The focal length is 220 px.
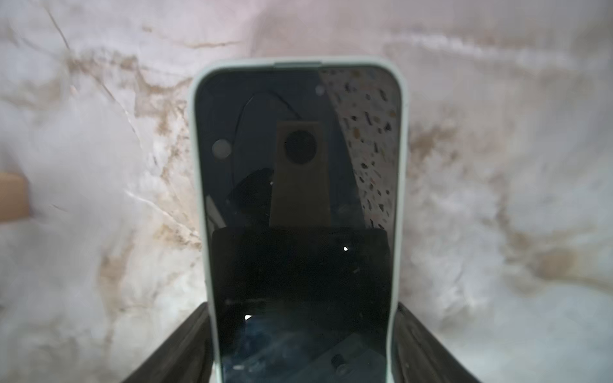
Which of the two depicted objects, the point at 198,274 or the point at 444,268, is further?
the point at 198,274

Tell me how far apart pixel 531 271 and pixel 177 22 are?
0.18 metres

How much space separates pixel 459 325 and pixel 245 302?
8.8 cm

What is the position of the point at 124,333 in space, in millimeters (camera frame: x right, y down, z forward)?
(-127, 93, 150)

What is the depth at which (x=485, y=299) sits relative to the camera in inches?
3.45

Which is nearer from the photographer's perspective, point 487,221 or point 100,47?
point 487,221

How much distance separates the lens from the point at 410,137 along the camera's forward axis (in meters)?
0.09

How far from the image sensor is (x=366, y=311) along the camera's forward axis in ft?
0.28

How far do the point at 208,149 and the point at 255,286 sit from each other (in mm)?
53

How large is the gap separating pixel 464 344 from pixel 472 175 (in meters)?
0.07

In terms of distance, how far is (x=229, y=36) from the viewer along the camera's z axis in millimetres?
101

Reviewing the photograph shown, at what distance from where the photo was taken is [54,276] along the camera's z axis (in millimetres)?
163

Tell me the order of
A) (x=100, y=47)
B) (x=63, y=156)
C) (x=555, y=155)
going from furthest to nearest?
1. (x=63, y=156)
2. (x=100, y=47)
3. (x=555, y=155)

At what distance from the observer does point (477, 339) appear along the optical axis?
0.296 ft

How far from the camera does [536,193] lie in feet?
0.26

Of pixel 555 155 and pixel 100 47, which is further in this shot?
pixel 100 47

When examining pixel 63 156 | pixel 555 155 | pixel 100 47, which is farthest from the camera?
pixel 63 156

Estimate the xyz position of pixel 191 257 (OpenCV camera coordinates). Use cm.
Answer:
(-6.7, 3.5, 12.4)

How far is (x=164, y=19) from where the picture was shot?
109 millimetres

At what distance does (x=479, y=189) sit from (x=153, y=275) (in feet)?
0.58

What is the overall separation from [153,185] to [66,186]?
0.256ft

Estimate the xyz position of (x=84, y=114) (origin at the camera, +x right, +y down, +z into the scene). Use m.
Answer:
(-0.139, -0.044, 0.133)

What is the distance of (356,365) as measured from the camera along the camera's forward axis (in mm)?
87
